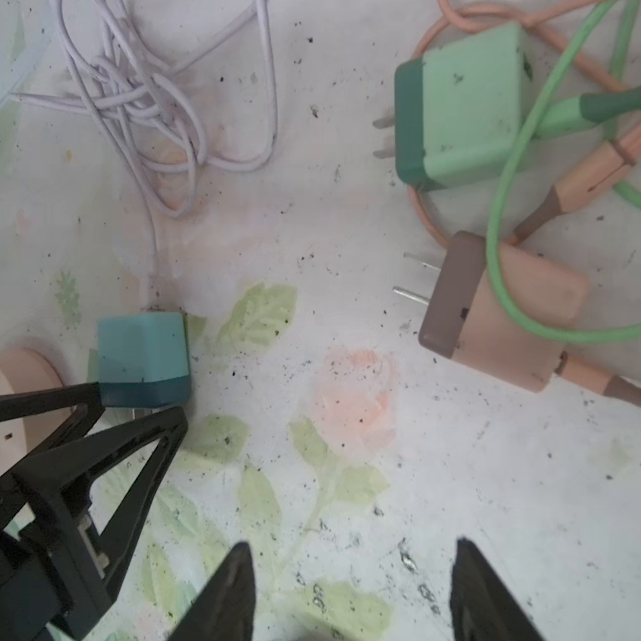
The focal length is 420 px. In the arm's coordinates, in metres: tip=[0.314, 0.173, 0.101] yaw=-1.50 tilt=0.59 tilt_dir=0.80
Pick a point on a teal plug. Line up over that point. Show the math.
Teal plug: at (143, 372)
Going straight down, the gripper lands at: (444, 440)
Gap right in the picture ≈ -0.141 m
Gap up in the picture ≈ 0.021 m
Picture right, in the arm's axes = (cos(yaw), sin(yaw)) = (cos(-1.50), sin(-1.50)) = (0.071, -0.997)
Picture up, in the arm's axes = (-sin(yaw), cos(yaw)) = (0.997, 0.071)
Move = gap right * picture right + gap up * picture up = -0.141 * (0.071, -0.997) + 0.021 * (0.997, 0.071) = (0.011, 0.142) m
Goal = tip + move = (0.314, 0.173) + (0.011, 0.142) = (0.325, 0.315) m
Length of the move = sqrt(0.011^2 + 0.142^2) = 0.142 m
Lined up before moving (within 0.02 m)? 0.142 >= 0.02, so no
